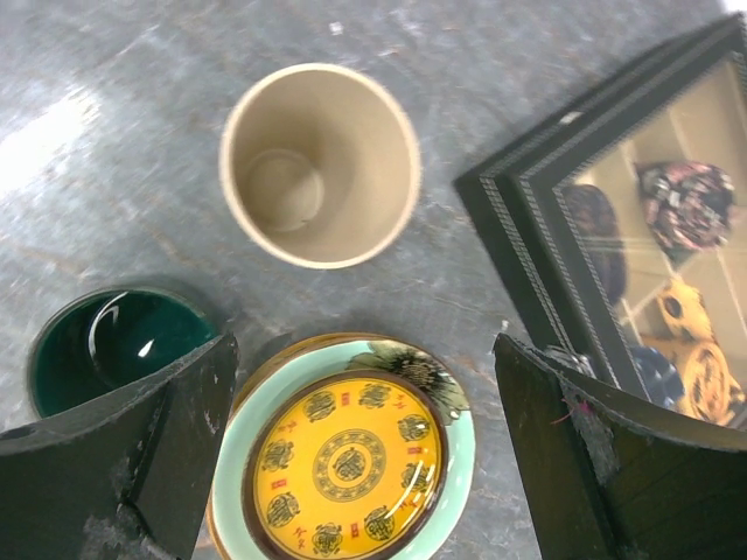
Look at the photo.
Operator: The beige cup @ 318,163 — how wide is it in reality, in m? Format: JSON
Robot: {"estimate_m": 0.089}
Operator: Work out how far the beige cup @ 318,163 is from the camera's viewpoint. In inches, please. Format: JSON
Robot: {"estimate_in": 12.3}
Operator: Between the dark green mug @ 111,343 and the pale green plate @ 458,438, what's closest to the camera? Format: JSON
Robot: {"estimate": "dark green mug"}
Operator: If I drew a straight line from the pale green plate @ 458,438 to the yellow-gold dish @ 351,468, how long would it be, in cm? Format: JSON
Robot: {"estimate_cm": 8.4}
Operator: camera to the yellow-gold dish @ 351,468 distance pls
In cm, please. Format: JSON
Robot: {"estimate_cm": 33.0}
